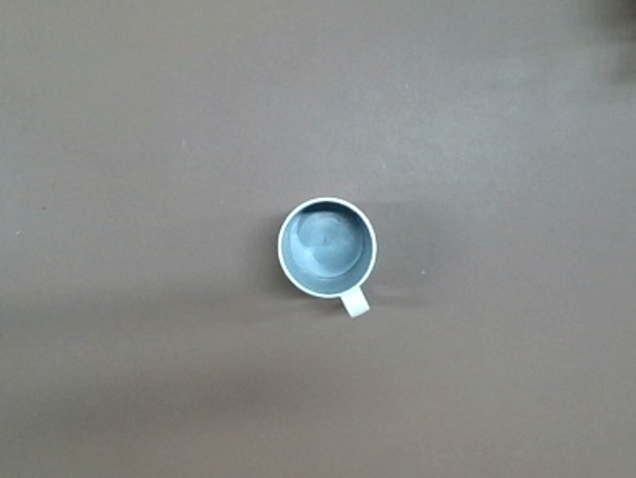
the cup at (326, 242), width
I need it in centimetres.
9.0 cm

depth of the cup at (326, 242)
I need it in centimetres.
60.7 cm

